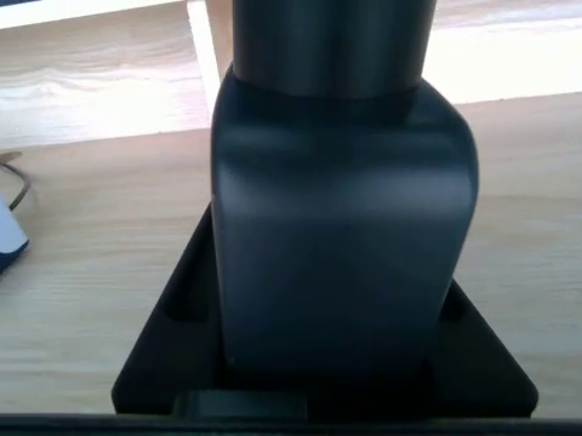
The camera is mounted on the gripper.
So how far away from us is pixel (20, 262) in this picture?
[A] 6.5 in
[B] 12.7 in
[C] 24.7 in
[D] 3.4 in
[B]

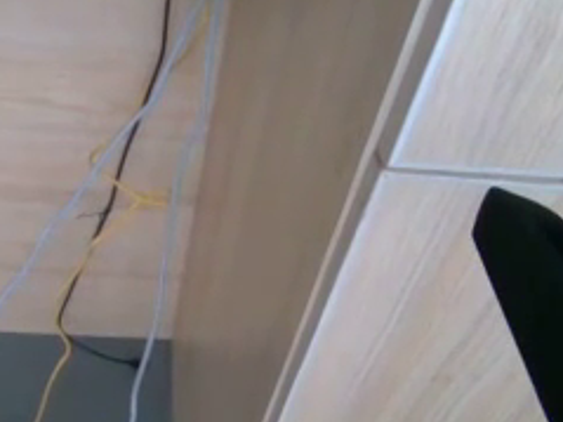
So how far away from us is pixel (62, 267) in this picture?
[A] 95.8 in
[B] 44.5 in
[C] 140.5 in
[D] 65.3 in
[B]

